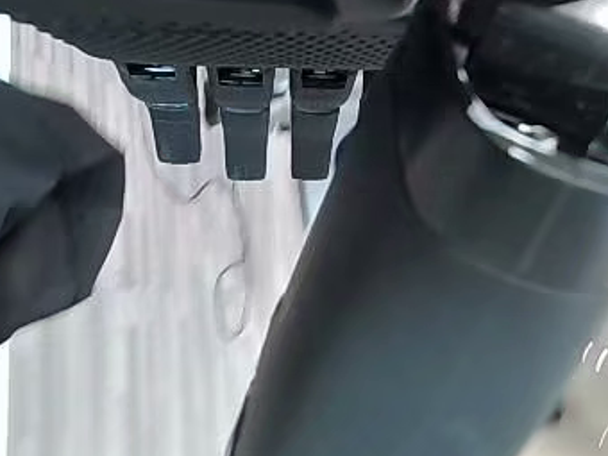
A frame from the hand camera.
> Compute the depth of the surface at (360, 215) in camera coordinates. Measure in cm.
Around 6.2 centimeters.
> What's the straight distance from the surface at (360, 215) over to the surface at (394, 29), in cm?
Around 3.5 centimeters.
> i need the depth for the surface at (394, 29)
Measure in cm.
Around 8.1 centimeters.
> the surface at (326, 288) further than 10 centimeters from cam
No.
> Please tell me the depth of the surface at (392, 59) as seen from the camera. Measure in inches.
Around 2.3 inches.
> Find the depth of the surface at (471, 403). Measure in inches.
Around 2.5 inches.
